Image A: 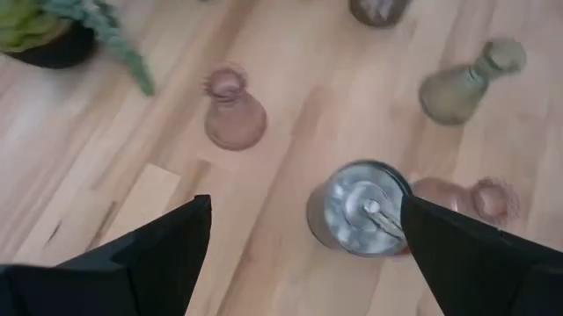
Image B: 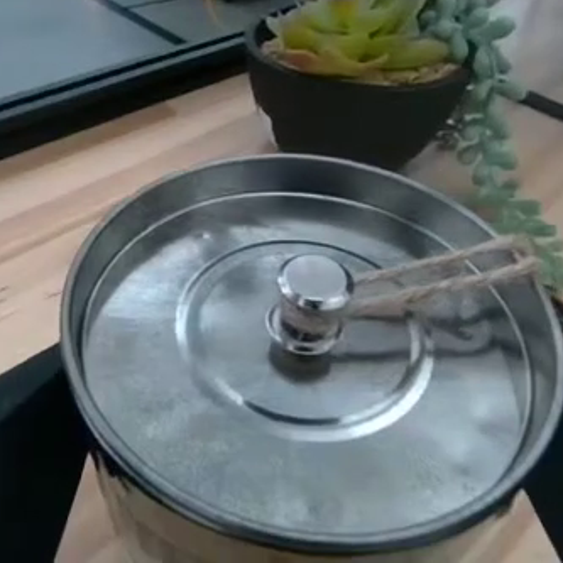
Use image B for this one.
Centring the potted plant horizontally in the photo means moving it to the left.
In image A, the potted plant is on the left.
